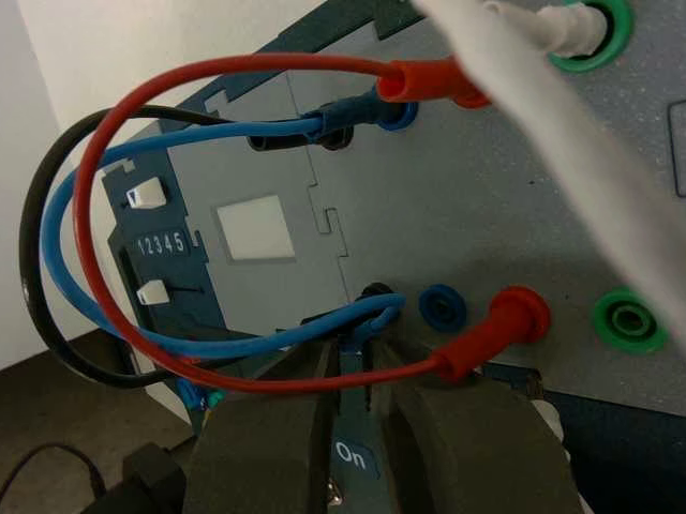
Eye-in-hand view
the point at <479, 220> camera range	11.2cm
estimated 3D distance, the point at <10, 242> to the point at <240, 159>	56.7cm
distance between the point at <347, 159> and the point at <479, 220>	4.6cm
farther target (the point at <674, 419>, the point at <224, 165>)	The point at <224, 165>
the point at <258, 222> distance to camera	18.3cm
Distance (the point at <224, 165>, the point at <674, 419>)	16.4cm
